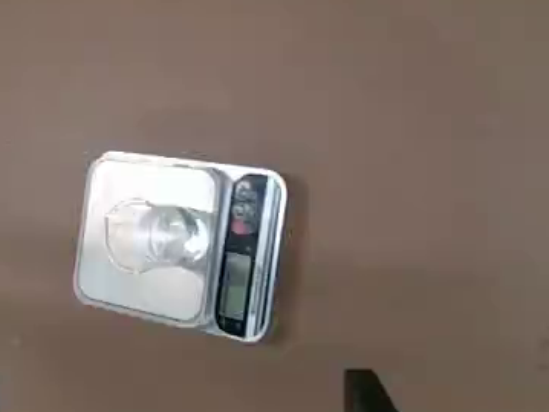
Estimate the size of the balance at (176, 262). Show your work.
Real span ≈ 14.4 cm
Opposite edges: (169, 323), (190, 161)
Apparent span = √((190 - 169)² + (323 - 161)²) = 163 px
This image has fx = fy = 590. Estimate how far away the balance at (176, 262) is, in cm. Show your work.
Depth = focal length · real span / apparent span = 590 · 14.4 / 163 = 52.1 cm
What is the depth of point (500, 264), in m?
0.43
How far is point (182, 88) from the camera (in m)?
0.58
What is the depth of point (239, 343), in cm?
52.5
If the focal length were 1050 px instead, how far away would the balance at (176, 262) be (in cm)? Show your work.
Depth = focal length · real span / apparent span = 1050 · 14.4 / 163 = 92.8 cm
